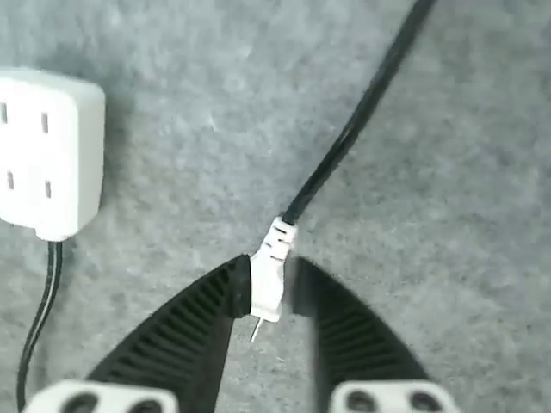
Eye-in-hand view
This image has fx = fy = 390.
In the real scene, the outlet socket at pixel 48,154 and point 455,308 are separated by 6.6 inches, point to point.
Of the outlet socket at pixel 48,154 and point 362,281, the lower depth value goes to the outlet socket at pixel 48,154.
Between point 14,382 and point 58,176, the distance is 5.0 inches.
